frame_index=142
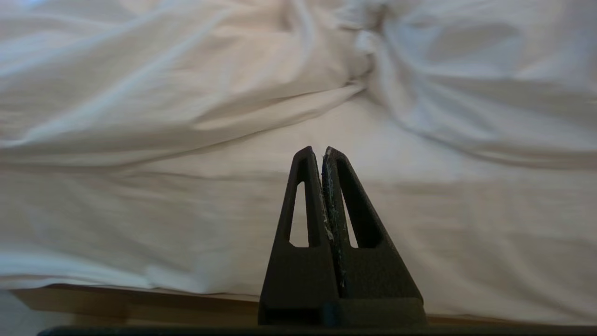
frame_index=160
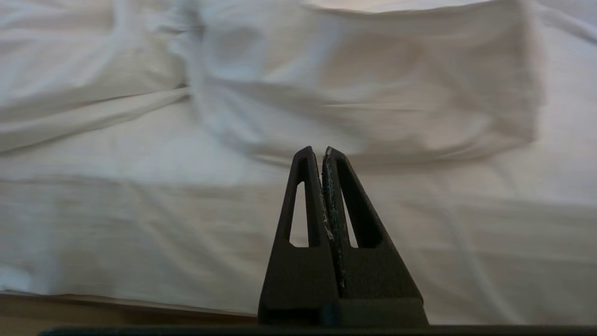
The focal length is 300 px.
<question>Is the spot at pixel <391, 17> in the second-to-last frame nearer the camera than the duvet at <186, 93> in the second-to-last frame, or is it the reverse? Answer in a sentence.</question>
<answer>The duvet at <186, 93> in the second-to-last frame sits closer.</answer>
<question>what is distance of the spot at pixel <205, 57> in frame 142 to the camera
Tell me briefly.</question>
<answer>Roughly 0.325 m.</answer>
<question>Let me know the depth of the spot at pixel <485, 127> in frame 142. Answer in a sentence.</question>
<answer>The spot at pixel <485, 127> in frame 142 sits about 0.309 m away.</answer>
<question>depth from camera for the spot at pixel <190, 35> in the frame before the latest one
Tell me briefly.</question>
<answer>0.333 m or so.</answer>
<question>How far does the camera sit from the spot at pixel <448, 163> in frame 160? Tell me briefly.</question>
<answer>About 0.301 m.</answer>
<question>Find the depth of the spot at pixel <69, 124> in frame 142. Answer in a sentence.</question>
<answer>The camera is 0.328 m from the spot at pixel <69, 124> in frame 142.</answer>
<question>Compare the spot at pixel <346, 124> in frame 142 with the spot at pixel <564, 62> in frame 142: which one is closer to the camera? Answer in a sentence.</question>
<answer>The spot at pixel <564, 62> in frame 142 is closest.</answer>
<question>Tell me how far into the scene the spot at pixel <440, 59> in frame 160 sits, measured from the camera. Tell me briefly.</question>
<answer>0.260 m from the camera.</answer>
